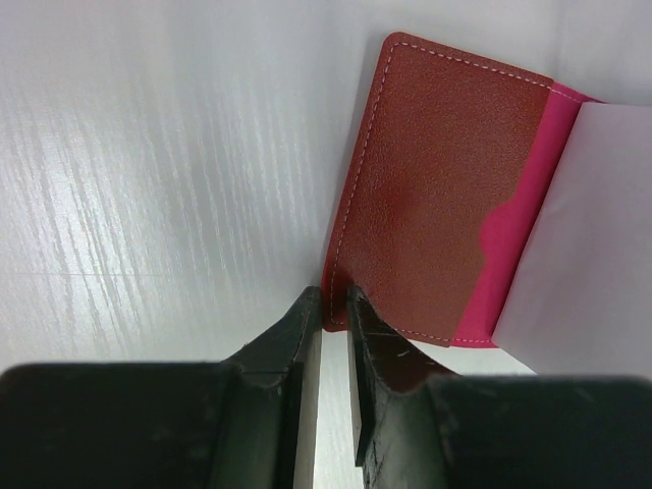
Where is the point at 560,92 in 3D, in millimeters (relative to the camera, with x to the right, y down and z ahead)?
(81, -54, 139)

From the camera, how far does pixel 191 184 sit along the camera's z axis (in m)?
0.131

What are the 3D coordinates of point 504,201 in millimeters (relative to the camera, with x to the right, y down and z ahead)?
(65, -16, 147)

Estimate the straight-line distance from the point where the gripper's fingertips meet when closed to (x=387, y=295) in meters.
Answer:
0.021

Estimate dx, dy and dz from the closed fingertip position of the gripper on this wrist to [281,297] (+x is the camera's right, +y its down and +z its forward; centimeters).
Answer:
(-1.9, 0.1, 0.0)

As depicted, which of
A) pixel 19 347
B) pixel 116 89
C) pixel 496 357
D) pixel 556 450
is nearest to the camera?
pixel 556 450

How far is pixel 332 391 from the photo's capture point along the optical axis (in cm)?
16.7

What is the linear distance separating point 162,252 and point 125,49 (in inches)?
2.50

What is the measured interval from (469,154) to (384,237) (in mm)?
42

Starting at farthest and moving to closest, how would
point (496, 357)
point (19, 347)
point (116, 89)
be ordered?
point (496, 357) → point (19, 347) → point (116, 89)

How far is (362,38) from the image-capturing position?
12.5cm

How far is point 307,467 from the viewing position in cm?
8.6

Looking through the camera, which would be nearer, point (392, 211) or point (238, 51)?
point (238, 51)

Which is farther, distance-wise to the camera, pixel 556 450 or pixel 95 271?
pixel 95 271

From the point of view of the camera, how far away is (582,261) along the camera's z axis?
13.8 cm

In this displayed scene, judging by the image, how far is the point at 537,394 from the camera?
0.106ft

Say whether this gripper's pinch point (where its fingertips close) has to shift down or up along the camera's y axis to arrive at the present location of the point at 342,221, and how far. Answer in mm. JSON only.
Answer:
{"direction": "up", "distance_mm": 28}

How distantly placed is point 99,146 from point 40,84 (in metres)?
0.022

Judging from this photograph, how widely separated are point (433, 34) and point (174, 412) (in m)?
0.134

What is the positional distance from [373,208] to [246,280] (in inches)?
2.08

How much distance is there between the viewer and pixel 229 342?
0.498ft

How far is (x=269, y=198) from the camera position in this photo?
0.448 ft

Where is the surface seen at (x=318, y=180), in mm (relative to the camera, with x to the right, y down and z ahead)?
(-4, -22, 137)

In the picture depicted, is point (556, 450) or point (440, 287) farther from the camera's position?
point (440, 287)

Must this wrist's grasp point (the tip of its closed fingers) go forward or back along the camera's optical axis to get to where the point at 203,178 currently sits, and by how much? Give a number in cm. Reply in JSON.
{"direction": "back", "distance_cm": 1.8}

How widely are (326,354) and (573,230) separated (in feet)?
0.338

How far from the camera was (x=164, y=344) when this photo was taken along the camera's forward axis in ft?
0.484
